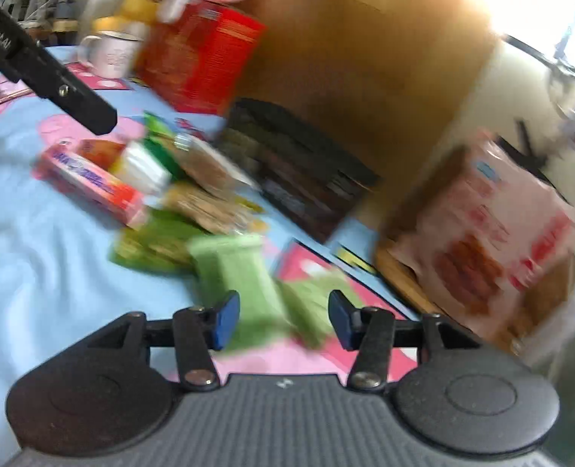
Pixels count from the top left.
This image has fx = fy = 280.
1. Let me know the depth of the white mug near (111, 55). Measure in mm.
346 millimetres
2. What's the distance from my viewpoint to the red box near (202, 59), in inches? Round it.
14 inches
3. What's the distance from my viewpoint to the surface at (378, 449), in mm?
36 millimetres
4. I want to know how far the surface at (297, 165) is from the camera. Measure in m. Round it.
0.29 metres
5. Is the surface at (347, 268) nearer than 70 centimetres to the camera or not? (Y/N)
Y
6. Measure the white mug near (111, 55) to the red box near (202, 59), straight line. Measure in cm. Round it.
19 centimetres
